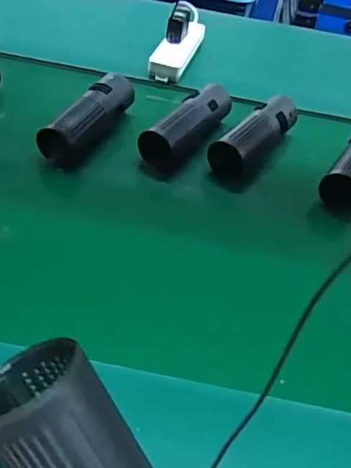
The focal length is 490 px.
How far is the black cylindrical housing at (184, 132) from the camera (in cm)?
68.9
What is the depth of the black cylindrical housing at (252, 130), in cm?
69.3
